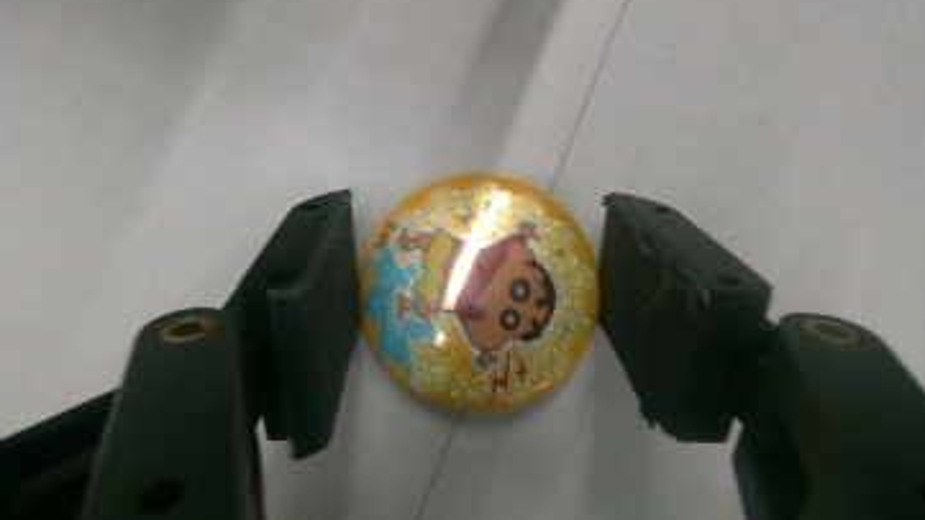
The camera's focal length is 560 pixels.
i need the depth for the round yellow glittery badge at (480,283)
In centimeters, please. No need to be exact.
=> 10cm
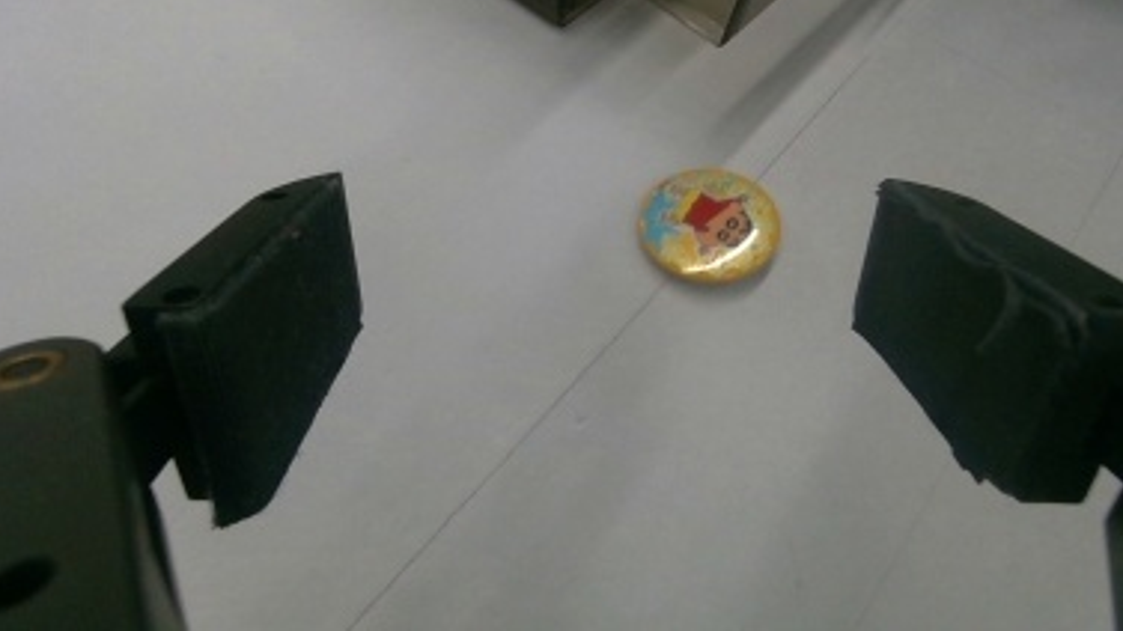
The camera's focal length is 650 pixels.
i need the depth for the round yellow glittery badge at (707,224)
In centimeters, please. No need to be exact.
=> 20cm
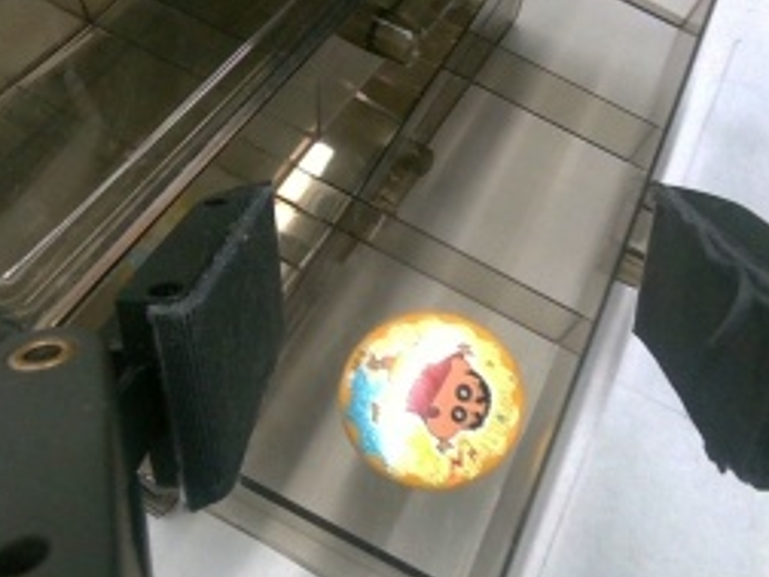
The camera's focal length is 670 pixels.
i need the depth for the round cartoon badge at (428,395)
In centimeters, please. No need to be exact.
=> 16cm
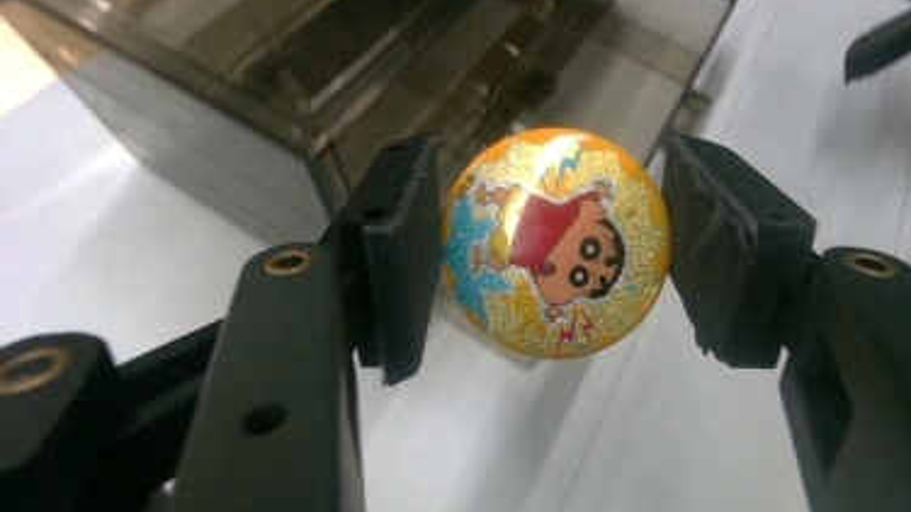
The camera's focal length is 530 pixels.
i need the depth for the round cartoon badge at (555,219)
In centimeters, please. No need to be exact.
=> 9cm
